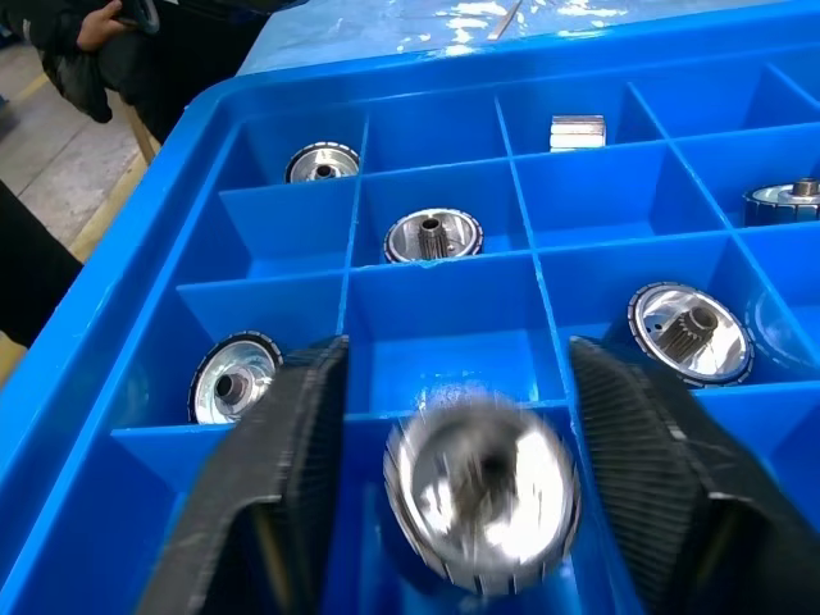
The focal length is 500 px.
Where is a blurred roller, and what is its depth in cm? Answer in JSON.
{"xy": [479, 493], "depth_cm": 9.0}
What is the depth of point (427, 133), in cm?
20.4
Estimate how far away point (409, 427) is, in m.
0.095
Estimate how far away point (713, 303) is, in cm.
13.5
